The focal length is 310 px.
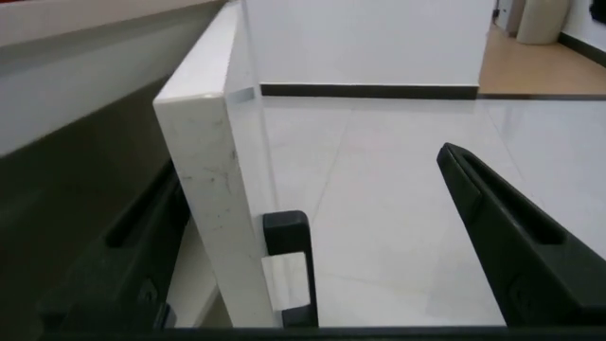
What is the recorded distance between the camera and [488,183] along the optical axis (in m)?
0.093

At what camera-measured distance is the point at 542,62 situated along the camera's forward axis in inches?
70.56

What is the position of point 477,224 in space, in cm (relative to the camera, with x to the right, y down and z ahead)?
(5.3, 1.5, 9.2)

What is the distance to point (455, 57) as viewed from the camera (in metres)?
1.458

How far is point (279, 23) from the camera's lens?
1.526 metres

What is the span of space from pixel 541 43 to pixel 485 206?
263.5cm

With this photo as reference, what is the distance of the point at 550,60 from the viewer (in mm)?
1817

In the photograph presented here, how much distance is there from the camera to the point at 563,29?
6.437ft

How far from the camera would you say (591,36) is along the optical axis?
1.774 metres

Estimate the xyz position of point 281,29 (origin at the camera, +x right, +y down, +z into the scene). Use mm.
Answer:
(-88, -711, 1536)

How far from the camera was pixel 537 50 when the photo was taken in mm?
1950

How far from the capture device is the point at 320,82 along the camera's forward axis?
164.1 centimetres

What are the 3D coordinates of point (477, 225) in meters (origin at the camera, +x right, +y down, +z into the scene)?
(0.053, 0.016, 0.092)
